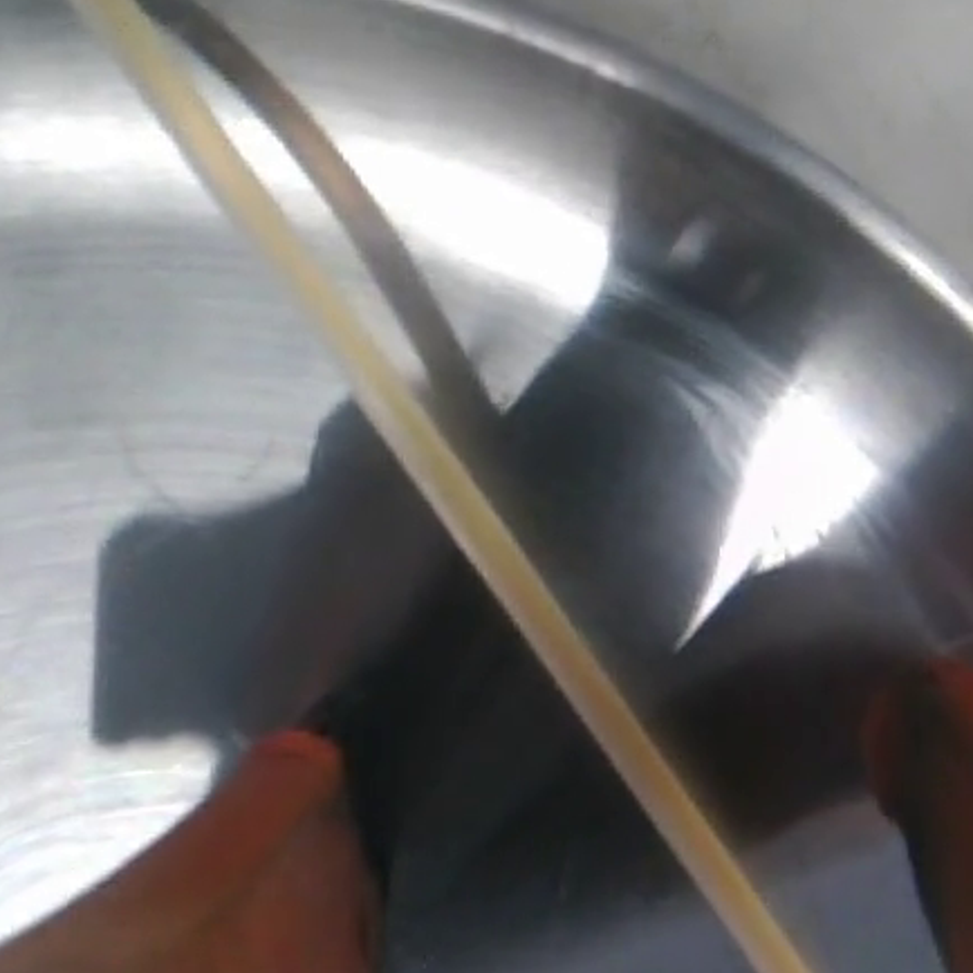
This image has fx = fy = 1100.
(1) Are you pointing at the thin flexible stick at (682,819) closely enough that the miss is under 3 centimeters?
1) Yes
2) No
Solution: 1
